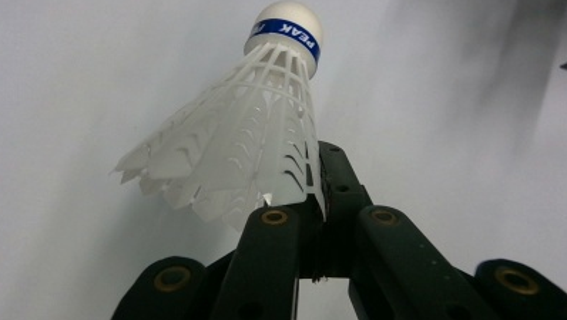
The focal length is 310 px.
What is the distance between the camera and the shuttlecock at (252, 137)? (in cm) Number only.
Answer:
9.2
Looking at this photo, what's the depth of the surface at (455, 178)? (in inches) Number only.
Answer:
8.4
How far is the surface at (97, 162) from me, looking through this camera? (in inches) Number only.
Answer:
7.7
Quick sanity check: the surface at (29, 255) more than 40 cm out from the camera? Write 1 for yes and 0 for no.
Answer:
0
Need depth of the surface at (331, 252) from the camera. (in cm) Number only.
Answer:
8.3
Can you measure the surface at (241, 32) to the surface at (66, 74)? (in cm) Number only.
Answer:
11.9
